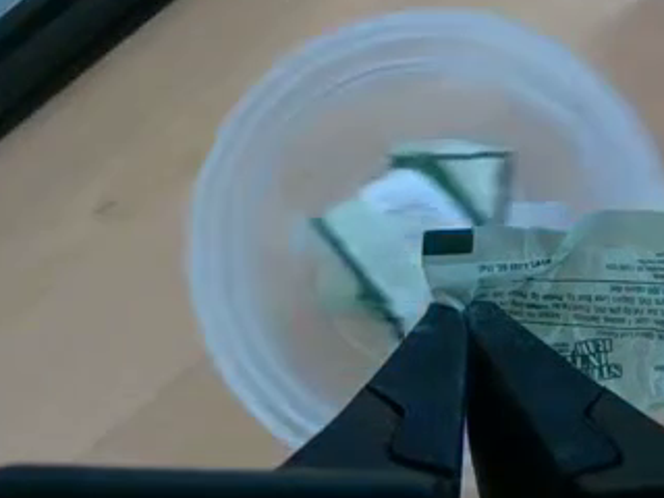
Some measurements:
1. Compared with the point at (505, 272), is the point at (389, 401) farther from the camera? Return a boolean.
False
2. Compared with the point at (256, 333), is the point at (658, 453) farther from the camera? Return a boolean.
False
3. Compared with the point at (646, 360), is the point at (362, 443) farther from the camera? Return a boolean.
False
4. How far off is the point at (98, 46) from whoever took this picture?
Judging by eye, the point at (98, 46) is 225 mm from the camera.
